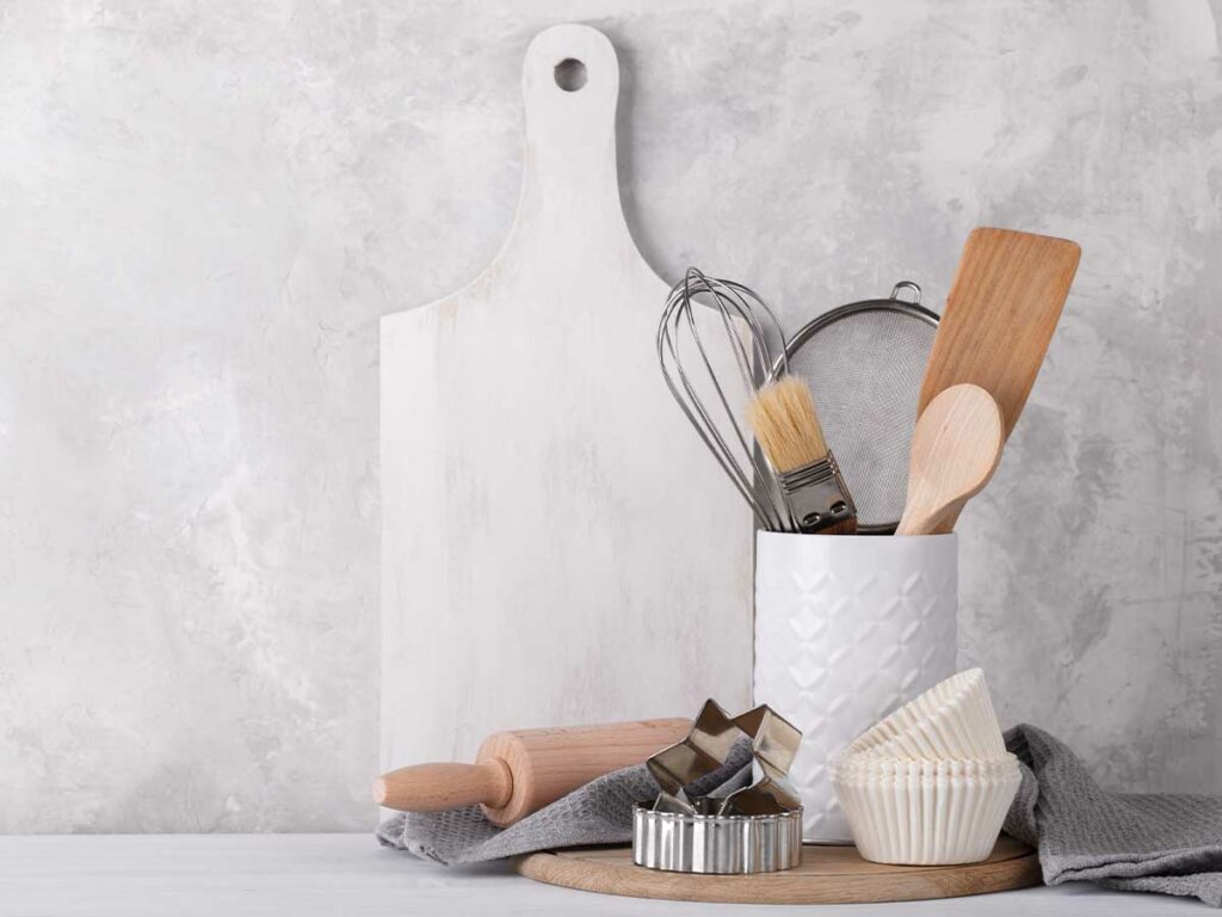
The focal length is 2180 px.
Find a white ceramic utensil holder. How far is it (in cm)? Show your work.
Location: (850, 642)
Opposite edges: (803, 837), (881, 537)
Apparent size = sqrt((881 - 803)**2 + (837 - 537)**2) = 310 px
Real size ~ 14.9 cm
Depth = focal length * real size / apparent size = 2180 * 14.9 / 310 = 104.8 cm
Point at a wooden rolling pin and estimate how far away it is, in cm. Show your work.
Location: (525, 768)
Opposite edges: (374, 800), (690, 728)
Apparent size = sqrt((690 - 374)**2 + (800 - 728)**2) = 324 px
Real size ~ 15.8 cm
Depth = focal length * real size / apparent size = 2180 * 15.8 / 324 = 106.3 cm
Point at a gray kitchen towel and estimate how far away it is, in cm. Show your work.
Location: (554, 818)
Opposite edges: (386, 844), (748, 774)
Apparent size = sqrt((748 - 386)**2 + (844 - 774)**2) = 369 px
Real size ~ 17.7 cm
Depth = focal length * real size / apparent size = 2180 * 17.7 / 369 = 104.6 cm
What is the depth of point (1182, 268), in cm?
122.2
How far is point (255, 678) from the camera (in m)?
1.200
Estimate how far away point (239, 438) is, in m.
1.202
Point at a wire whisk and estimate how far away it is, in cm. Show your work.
Location: (709, 361)
Opposite edges: (695, 268), (765, 527)
Apparent size = sqrt((765 - 695)**2 + (527 - 268)**2) = 268 px
Real size ~ 14.7 cm
Depth = focal length * real size / apparent size = 2180 * 14.7 / 268 = 119.6 cm
